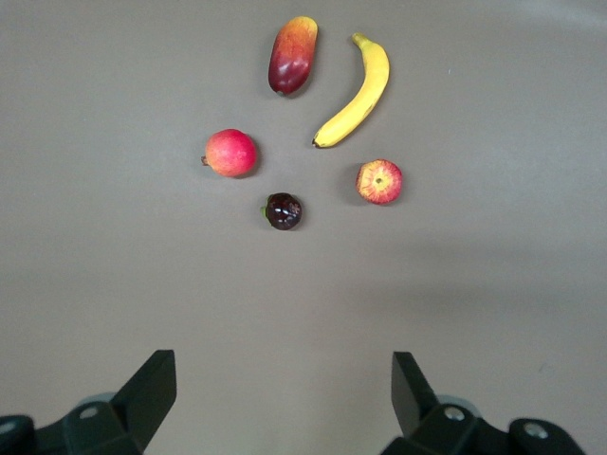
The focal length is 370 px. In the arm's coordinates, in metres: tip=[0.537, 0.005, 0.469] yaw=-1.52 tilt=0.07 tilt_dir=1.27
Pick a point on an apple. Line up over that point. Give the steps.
Apple: pixel (379, 181)
Going straight down, the gripper lands at: (319, 249)
Error right in the image ≈ 0.096 m
Error up in the image ≈ 0.110 m
Image right, in the arm's axes = (cos(yaw), sin(yaw)) = (cos(-1.52), sin(-1.52)) = (0.051, -0.999)
Image up, in the arm's axes = (-sin(yaw), cos(yaw)) = (0.999, 0.051)
Move = error right · image right + error up · image up = 0.096 · (0.051, -0.999) + 0.110 · (0.999, 0.051) = (0.115, -0.090) m
Goal = tip + move = (0.537, 0.005) + (0.115, -0.090) = (0.652, -0.085) m
Distance to move = √(0.115² + (-0.090)²) = 0.146 m
Already lined up (within 0.02 m)? 0.146 ≥ 0.02, so no
